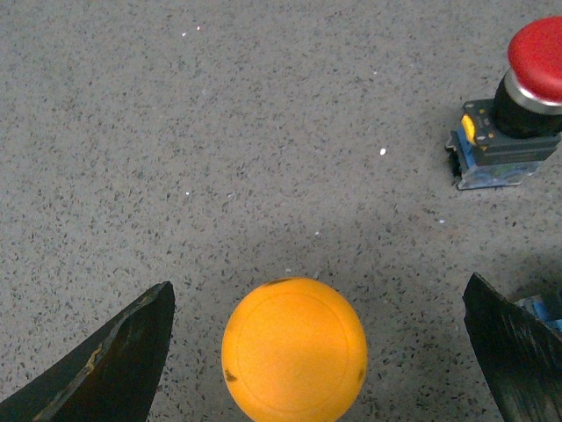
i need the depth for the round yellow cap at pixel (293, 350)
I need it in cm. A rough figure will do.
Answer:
9 cm
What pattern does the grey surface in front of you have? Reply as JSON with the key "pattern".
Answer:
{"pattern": "speckled"}
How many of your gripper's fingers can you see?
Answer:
Two gripper fingers are visible.
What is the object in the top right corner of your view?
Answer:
It looks like a red-topped push button with a black collar, mounted on a small block.
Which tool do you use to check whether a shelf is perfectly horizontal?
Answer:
A spirit level
